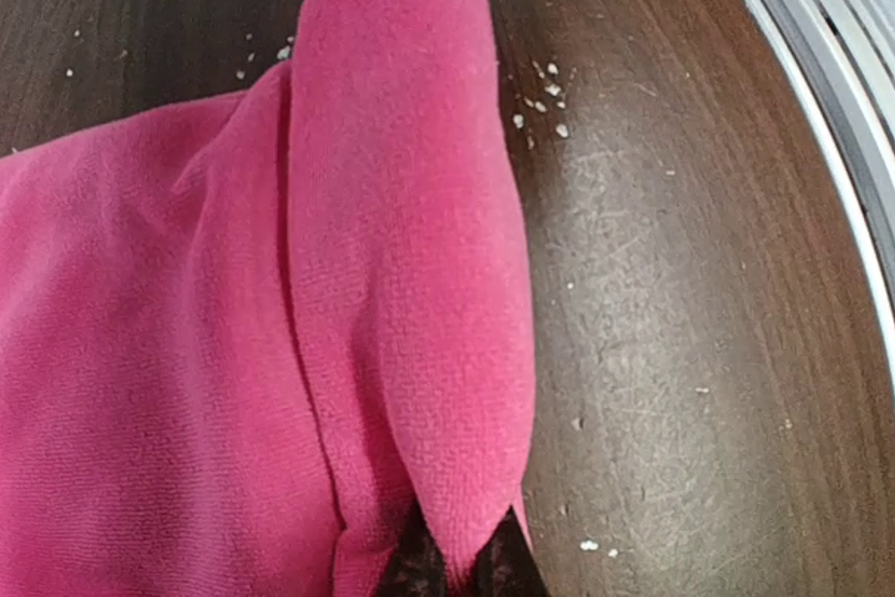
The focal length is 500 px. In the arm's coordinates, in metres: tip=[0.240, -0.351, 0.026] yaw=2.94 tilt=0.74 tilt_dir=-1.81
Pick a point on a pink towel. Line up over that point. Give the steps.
Pink towel: at (253, 300)
Going straight down, the gripper lands at: (463, 515)
Offset right in the image ≈ -0.045 m
Offset up in the image ≈ 0.043 m
Image right, in the arm's axes = (cos(yaw), sin(yaw)) = (cos(2.94), sin(2.94)) = (-0.980, 0.200)
Image up, in the arm's axes = (-sin(yaw), cos(yaw)) = (-0.200, -0.980)
Move = offset right × image right + offset up × image up = -0.045 × (-0.980, 0.200) + 0.043 × (-0.200, -0.980) = (0.036, -0.051) m
Target = tip + move = (0.240, -0.351) + (0.036, -0.051) = (0.276, -0.402) m
Length of the move = √(0.036² + (-0.051)²) = 0.062 m
Lined up already (within 0.02 m)? 0.062 ≥ 0.02, so no
